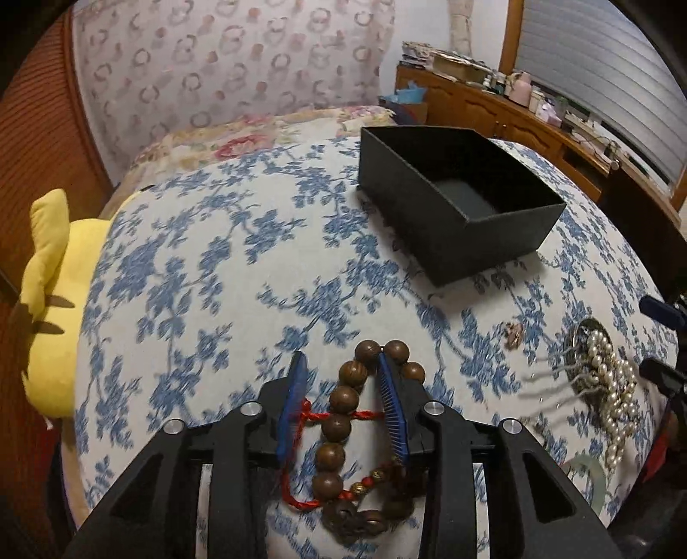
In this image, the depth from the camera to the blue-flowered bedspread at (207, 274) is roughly 16 cm.
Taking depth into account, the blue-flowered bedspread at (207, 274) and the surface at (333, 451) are 14 cm apart.
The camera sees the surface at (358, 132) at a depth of 99 cm.
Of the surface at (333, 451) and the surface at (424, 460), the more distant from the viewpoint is the surface at (333, 451).
